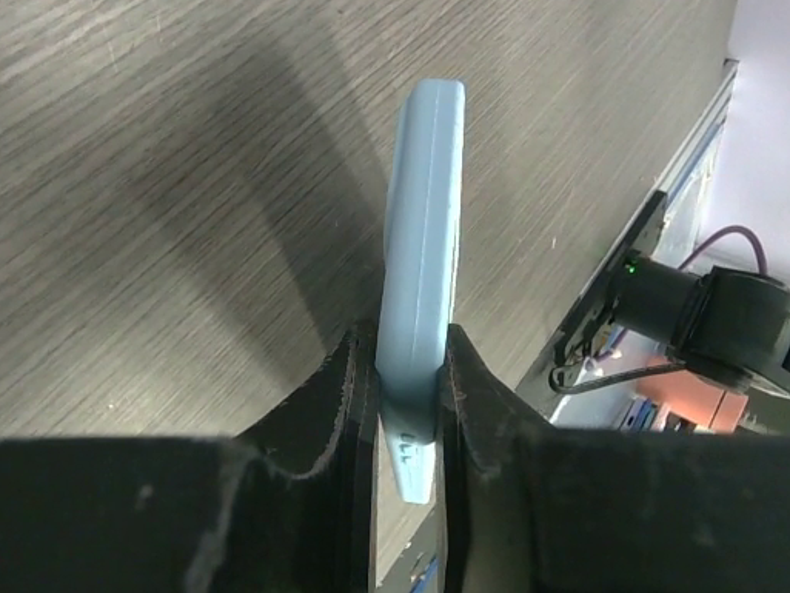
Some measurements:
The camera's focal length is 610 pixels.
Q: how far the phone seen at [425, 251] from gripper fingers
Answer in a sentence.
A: From the end effector fingertips to the phone seen at [425, 251] it is 3.6 cm.
